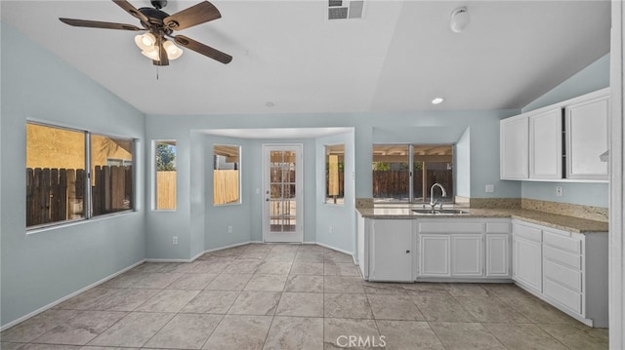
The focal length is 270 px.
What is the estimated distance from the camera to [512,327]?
254cm

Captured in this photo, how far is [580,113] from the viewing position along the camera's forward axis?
2795mm

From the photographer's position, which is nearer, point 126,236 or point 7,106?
point 7,106

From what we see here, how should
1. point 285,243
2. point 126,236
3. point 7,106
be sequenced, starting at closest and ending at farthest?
point 7,106, point 126,236, point 285,243

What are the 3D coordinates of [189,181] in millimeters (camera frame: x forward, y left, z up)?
(4285, 1942, -108)

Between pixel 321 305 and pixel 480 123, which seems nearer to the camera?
pixel 321 305

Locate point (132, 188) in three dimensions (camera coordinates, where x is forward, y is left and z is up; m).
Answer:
(4.17, 2.78, -0.21)

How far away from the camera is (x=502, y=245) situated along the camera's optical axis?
3377 mm

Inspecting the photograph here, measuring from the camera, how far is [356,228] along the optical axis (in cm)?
423

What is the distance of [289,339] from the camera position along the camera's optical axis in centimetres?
235

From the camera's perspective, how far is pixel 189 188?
14.0 ft

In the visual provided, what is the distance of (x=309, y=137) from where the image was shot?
5160 millimetres

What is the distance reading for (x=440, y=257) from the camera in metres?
3.44

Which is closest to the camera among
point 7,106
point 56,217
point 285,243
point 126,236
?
point 7,106

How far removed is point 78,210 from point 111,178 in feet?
2.04

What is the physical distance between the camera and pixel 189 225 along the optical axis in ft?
14.1

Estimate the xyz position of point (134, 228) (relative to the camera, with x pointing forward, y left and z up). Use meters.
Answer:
(4.09, 2.69, -0.81)

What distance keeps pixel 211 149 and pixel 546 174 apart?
4.87 metres

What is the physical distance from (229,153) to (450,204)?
3.98 m

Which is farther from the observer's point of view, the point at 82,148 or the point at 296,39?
the point at 82,148

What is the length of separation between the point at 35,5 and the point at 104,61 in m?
0.71

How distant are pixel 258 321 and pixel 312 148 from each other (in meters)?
3.28

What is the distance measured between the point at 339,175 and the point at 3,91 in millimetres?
4167
